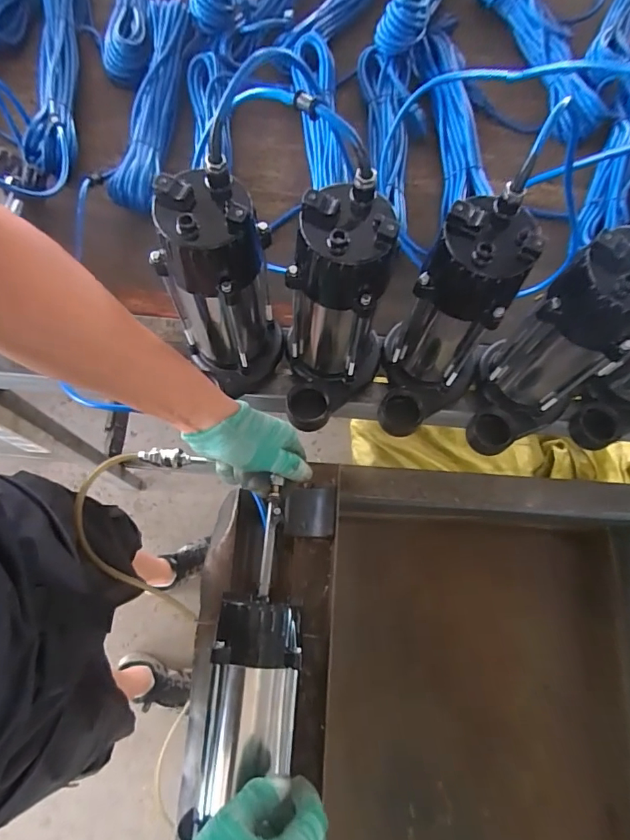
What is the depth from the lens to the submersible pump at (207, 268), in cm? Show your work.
Opposite edges: (198, 169), (235, 398)
Physical size across the line of sight: about 24.8 cm
Size in the image = sqrt((235 - 198)^2 + (398 - 169)^2) = 232 px
Focal length: about 460 px
Depth = focal length * physical size / size in the image = 460 * 24.8 / 232 = 49.2 cm
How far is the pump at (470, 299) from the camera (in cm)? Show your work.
Opposite edges: (514, 193), (392, 436)
Physical size across the line of sight: about 28.8 cm
Size in the image = sqrt((514 - 392)^2 + (436 - 193)^2) = 272 px
Depth = focal length * physical size / size in the image = 460 * 28.8 / 272 = 48.7 cm
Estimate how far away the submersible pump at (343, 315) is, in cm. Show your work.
Opposite edges: (357, 170), (316, 429)
Physical size across the line of sight: about 27.9 cm
Size in the image = sqrt((357 - 316)^2 + (429 - 170)^2) = 262 px
Depth = focal length * physical size / size in the image = 460 * 27.9 / 262 = 49.0 cm
